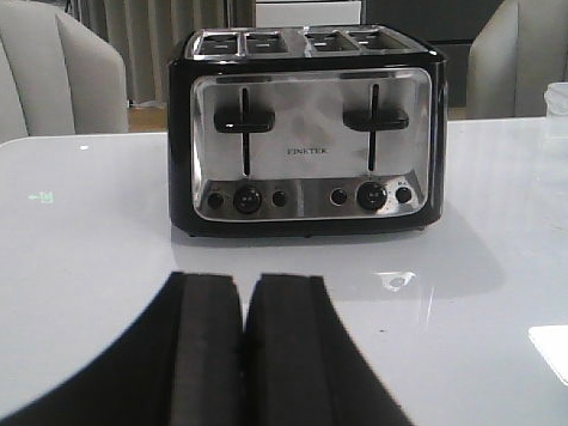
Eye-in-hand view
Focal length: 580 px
* **Euclidean point (181, 133)–point (297, 323) (inches):** 17
* **straight-line distance point (61, 148) to point (289, 207) (inches):** 18
* **Euclidean distance point (337, 115) to point (129, 141) (inches):** 18
* **point (289, 207) z distance from camera (inches):** 22
